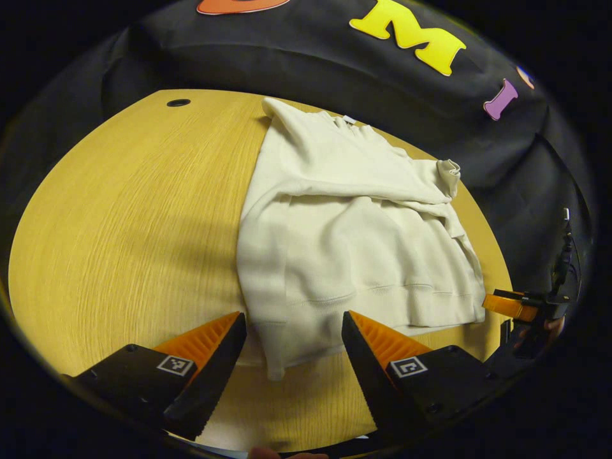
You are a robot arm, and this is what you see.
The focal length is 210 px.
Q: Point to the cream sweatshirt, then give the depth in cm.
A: (x=352, y=242), 19 cm
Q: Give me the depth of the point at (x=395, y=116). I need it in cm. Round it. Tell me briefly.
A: From where the picture was taken, the point at (x=395, y=116) is about 48 cm away.
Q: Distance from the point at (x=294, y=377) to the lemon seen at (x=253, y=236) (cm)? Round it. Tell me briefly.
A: The camera can't see the lemon from here.
